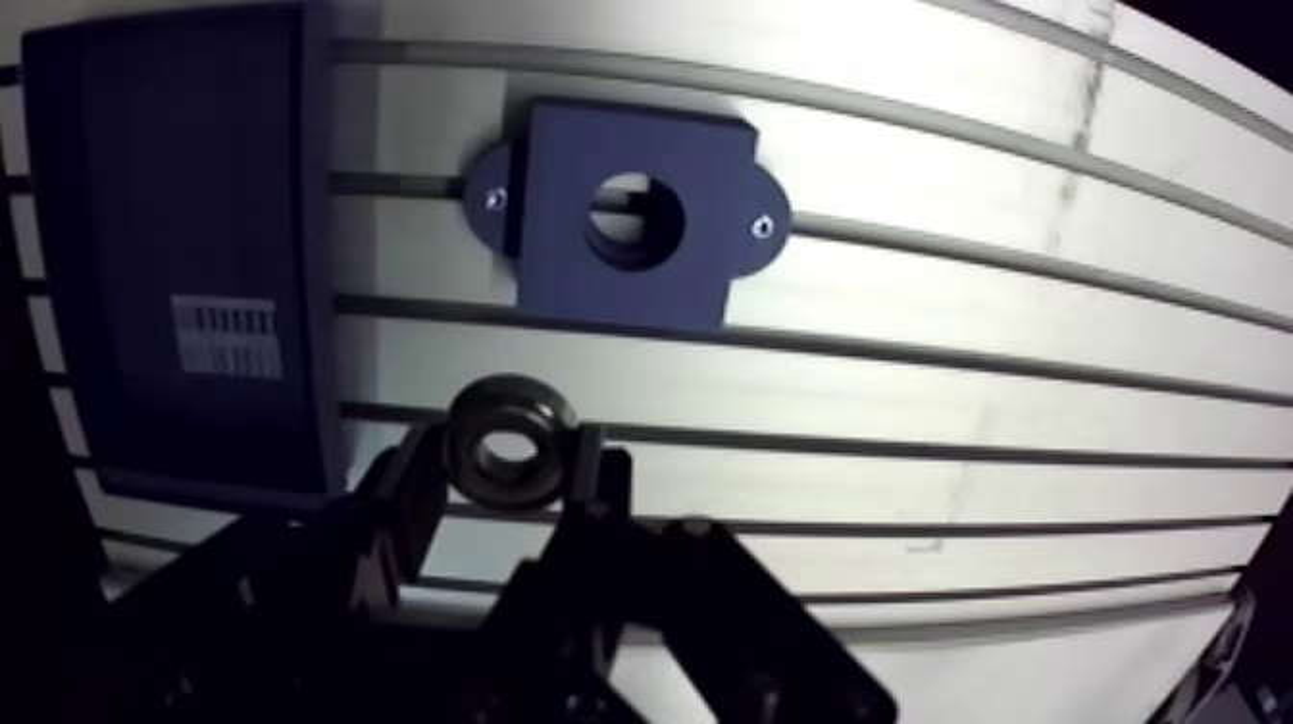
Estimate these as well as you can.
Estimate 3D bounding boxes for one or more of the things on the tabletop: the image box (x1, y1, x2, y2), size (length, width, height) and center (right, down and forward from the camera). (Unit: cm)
1. blue bearing housing block: [464, 100, 791, 331], [11.5, 7.6, 2.3], [-0.6, -5.3, 25.5] cm

